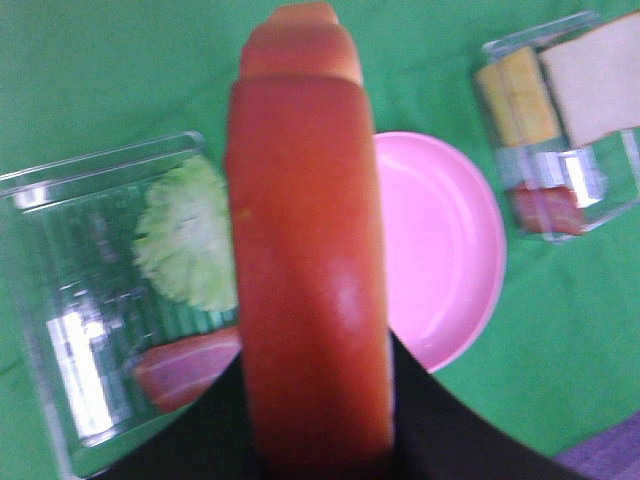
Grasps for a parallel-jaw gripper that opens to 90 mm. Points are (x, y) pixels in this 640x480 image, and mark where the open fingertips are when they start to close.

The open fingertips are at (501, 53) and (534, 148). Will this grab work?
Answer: Yes

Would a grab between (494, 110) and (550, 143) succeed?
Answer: Yes

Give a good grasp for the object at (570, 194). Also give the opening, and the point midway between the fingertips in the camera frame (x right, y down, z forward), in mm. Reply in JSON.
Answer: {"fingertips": [[504, 52], [533, 149]], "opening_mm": 90, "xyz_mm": [179, -104, 444]}

